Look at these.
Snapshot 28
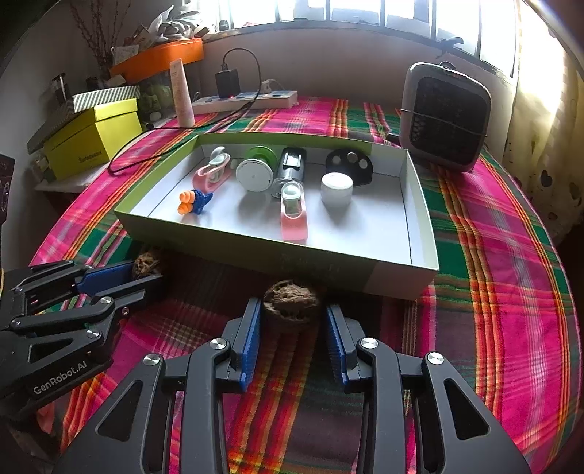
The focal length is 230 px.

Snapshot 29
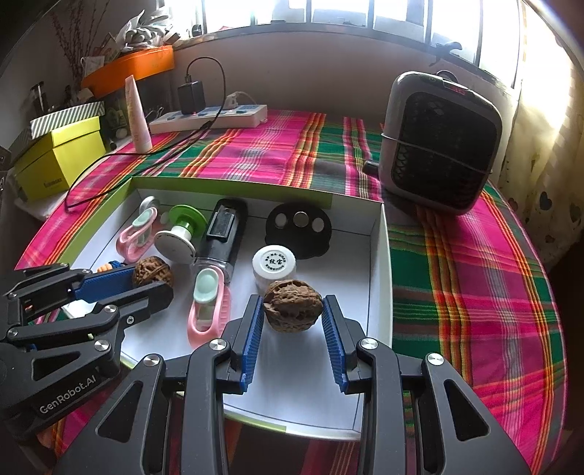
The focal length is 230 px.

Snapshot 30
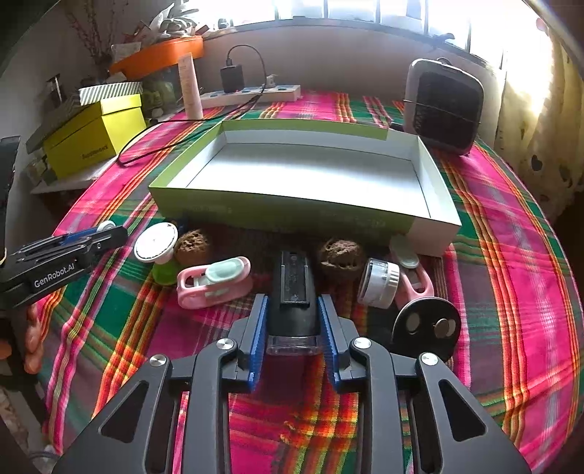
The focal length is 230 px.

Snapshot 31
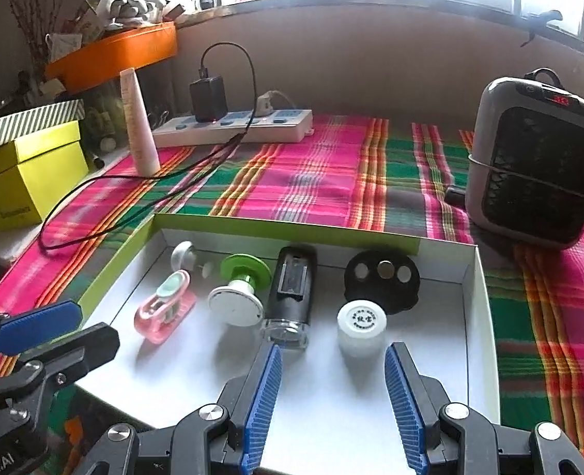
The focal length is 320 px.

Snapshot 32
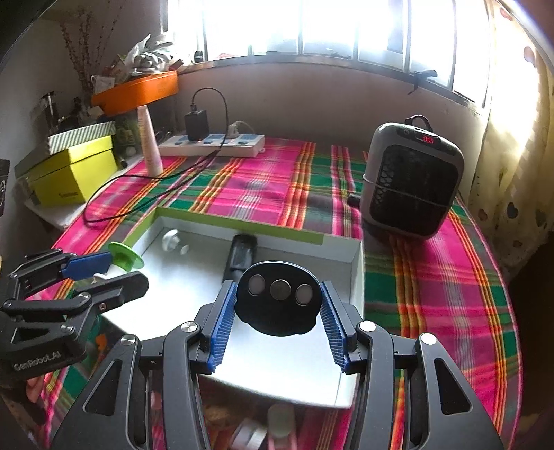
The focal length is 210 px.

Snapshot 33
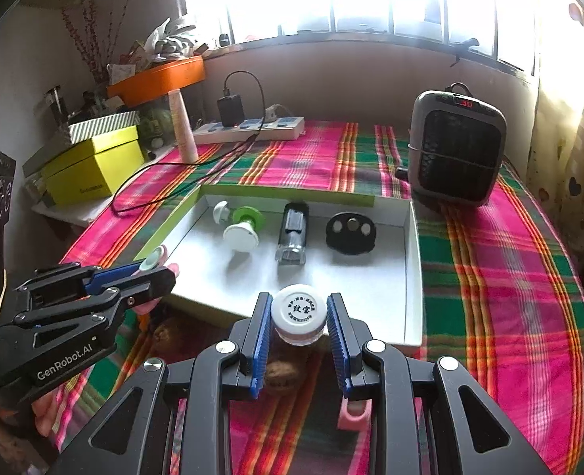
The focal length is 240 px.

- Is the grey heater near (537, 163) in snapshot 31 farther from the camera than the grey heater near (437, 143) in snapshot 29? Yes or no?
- yes
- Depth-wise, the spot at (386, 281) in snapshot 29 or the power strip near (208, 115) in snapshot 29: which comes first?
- the spot at (386, 281) in snapshot 29
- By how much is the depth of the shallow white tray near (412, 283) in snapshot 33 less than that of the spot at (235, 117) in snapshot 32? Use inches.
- 14.4 in
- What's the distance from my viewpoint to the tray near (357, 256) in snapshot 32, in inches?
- about 7.6 in
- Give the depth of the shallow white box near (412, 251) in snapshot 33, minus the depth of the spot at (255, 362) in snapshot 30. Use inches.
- 4.4 in
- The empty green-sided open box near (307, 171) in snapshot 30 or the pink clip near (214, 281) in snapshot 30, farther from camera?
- the empty green-sided open box
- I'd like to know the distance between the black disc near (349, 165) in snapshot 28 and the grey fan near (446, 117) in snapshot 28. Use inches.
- about 5.9 in
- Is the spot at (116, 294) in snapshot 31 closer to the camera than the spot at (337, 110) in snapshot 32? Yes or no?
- yes
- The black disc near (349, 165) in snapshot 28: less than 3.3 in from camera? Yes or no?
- no
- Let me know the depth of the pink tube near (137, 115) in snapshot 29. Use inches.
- about 10.1 in
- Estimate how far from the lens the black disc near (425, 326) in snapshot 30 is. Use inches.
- about 3.8 in
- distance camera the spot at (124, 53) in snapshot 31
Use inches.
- about 16.5 in
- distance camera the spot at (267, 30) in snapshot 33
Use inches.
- about 19.0 in
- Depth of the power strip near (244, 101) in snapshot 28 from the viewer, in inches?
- about 15.4 in
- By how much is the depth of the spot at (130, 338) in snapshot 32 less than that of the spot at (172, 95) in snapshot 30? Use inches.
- 15.2 in
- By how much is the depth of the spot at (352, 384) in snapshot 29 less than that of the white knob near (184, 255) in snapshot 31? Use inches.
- 6.0 in
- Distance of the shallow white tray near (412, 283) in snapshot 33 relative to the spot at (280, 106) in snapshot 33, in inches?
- about 18.7 in
